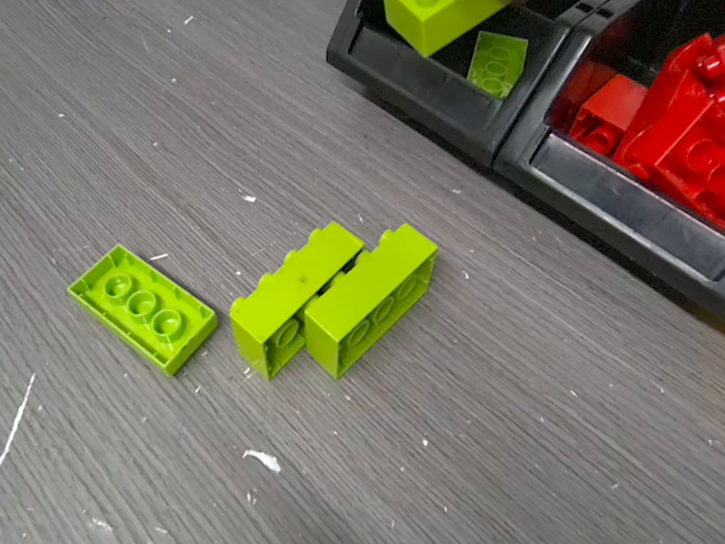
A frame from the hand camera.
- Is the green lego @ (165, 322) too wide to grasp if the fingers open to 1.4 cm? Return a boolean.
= True
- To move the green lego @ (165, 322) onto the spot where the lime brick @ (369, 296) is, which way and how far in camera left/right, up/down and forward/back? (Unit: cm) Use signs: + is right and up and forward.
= [+9.1, +1.2, -2.2]
